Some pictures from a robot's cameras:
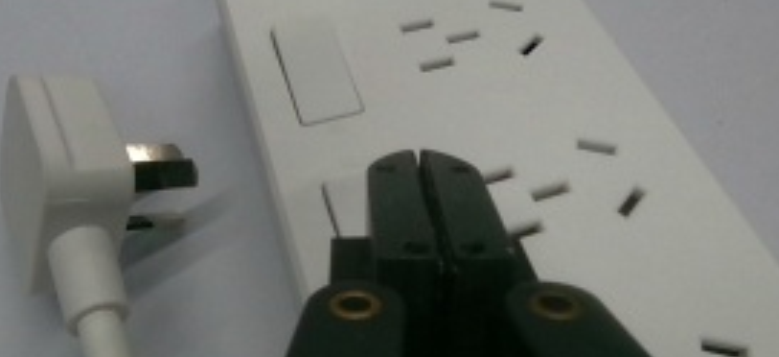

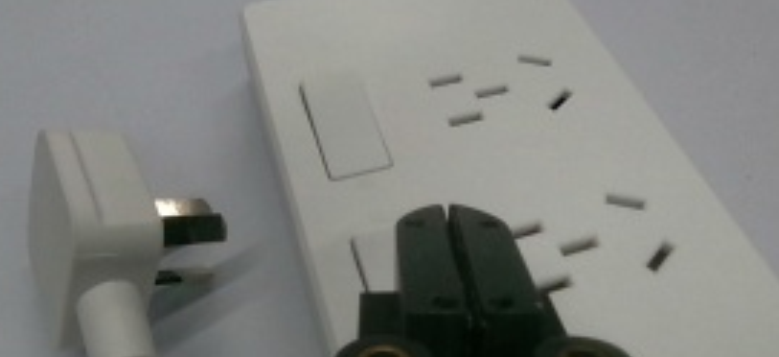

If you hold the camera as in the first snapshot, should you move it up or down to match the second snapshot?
up
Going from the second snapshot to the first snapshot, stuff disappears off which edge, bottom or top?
top
